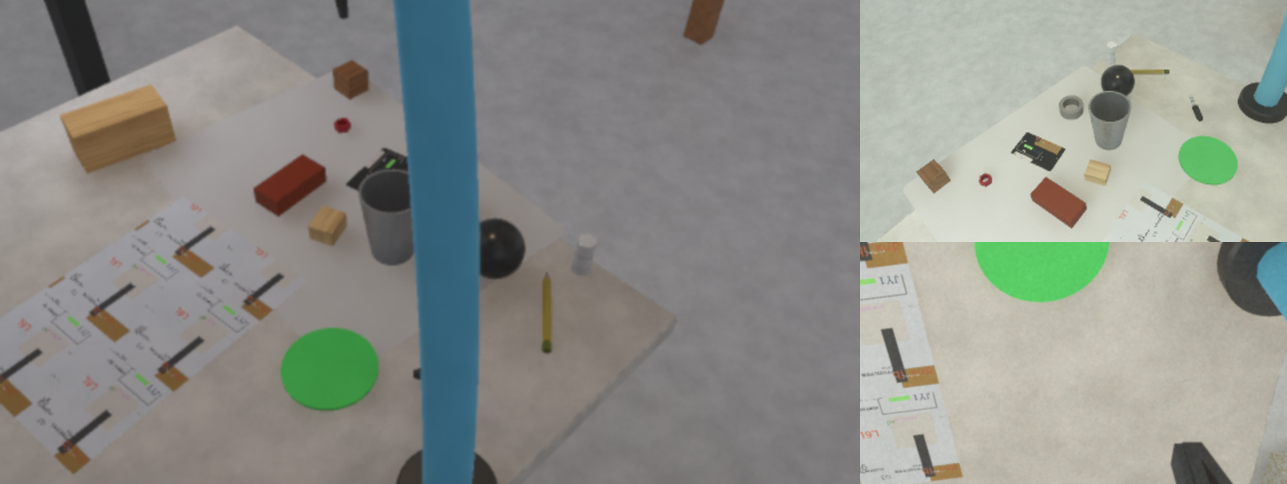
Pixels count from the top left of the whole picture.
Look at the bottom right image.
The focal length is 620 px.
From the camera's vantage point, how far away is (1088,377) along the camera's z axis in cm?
52.4

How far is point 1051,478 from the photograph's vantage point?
593 millimetres

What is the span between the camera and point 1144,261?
18.21 inches

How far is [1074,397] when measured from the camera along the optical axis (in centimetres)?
53.5

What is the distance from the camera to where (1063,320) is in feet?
1.596

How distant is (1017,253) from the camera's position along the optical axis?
441 millimetres
